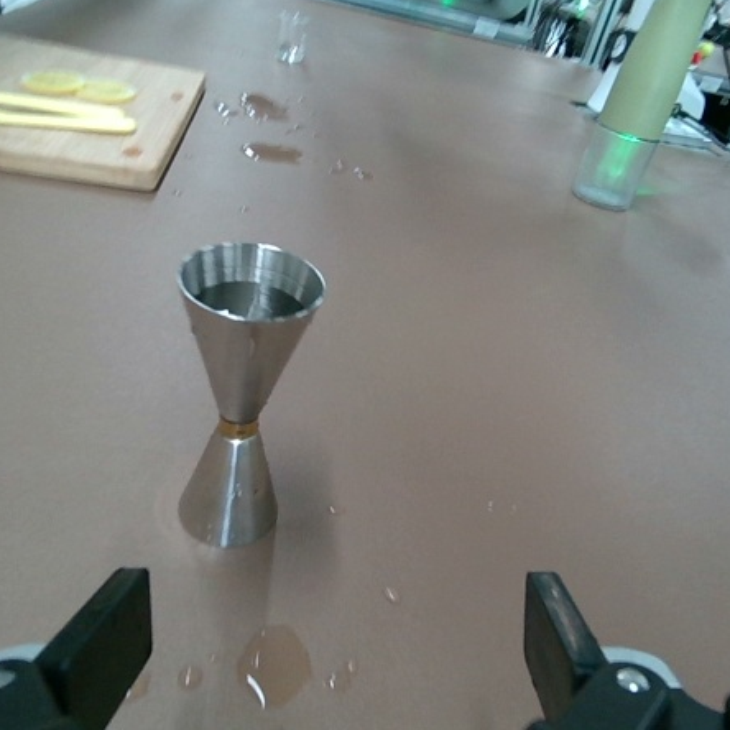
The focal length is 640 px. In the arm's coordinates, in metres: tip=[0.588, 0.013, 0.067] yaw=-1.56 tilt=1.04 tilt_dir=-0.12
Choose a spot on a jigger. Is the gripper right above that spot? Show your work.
Jigger: at (252, 295)
Spot straight below the gripper: (304, 715)
Gap right in the image: about -0.038 m
Gap up in the image: about 0.093 m
Image right, in the arm's axes = (cos(yaw), sin(yaw)) = (cos(-1.56), sin(-1.56)) = (0.011, -1.000)
Image up, in the arm's axes = (-sin(yaw), cos(yaw)) = (1.000, 0.011)
Move = gap right * image right + gap up * image up = -0.038 * (0.011, -1.000) + 0.093 * (1.000, 0.011) = (0.093, 0.039) m
Target = tip + move = (0.588, 0.013) + (0.093, 0.039) = (0.681, 0.052) m
Distance to move = sqrt(0.093^2 + 0.039^2) = 0.101 m
Lined up (within 0.02 m)? 0.101 >= 0.02, so no
